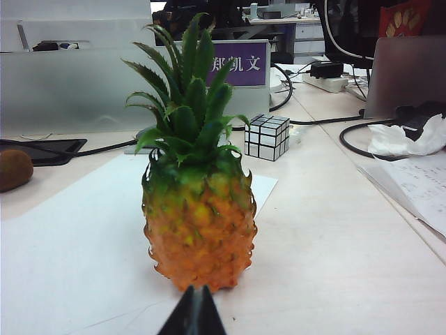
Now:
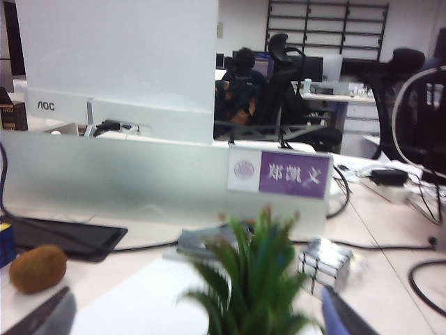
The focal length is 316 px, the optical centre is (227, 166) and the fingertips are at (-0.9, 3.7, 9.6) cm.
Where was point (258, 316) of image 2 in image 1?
[191, 90]
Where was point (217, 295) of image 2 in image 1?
[159, 95]
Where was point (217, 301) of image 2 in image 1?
[158, 100]
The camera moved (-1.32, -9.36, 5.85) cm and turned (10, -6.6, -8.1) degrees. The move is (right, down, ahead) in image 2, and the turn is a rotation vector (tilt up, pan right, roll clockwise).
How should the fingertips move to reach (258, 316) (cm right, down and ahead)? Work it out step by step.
Match in image 1: (191, 90)
Lens distortion: small
Without the rotation = (191, 90) rotated by (-10, 6.6, 8.1) degrees = (235, 145)
Shift in y = 145 - 316 = -171 px
Pixels from centre = 145 - 166 = -21 px
Depth = (focal length × move down - pixels from centre × move ahead) / shift = (316 × (-9.36) - (-21) × 5.85) / (-171) = (-2957.76 - (-122.85)) / (-171) = -2834.91 / (-171) = 16.6 cm
Right of the camera = (x - centre x) × depth / focal length = (258 - 227) × 16.6 / 316 = 1.6 cm
Down from the camera = (y - centre y) × depth / focal length = (316 - 166) × 16.6 / 316 = 7.9 cm
From the fingertips = (right, down, depth) - fingertips = (1.6, 7.9, 16.6) - (-0.9, 3.7, 9.6) = (2.5, 4.2, 7.0) cm
Between the fingers? no
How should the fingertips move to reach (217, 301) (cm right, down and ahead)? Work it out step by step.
Match in image 1: (158, 100)
Lens distortion: small
Without the rotation = (158, 100) rotated by (-10, 6.6, 8.1) degrees = (202, 150)
Shift in y = 150 - 301 = -151 px
Pixels from centre = 150 - 166 = -16 px
Depth = (focal length × move down - pixels from centre × move ahead) / shift = (316 × (-9.36) - (-16) × 5.85) / (-151) = (-2957.76 - (-93.6)) / (-151) = -2864.16 / (-151) = 19.0 cm
Right of the camera = (x - centre x) × depth / focal length = (217 - 227) × 19.0 / 316 = -0.6 cm
Down from the camera = (y - centre y) × depth / focal length = (301 - 166) × 19.0 / 316 = 8.1 cm
From the fingertips = (right, down, depth) - fingertips = (-0.6, 8.1, 19.0) - (-0.9, 3.7, 9.6) = (0.3, 4.4, 9.4) cm
Between the fingers? no
